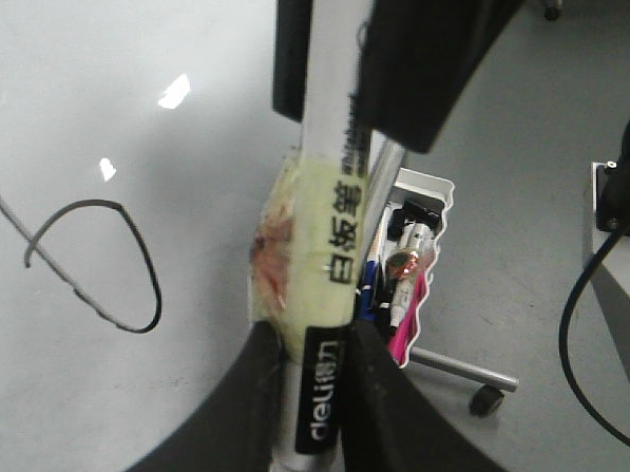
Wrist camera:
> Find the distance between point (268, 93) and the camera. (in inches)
10.5
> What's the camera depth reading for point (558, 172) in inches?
57.4
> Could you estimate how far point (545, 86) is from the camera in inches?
65.0
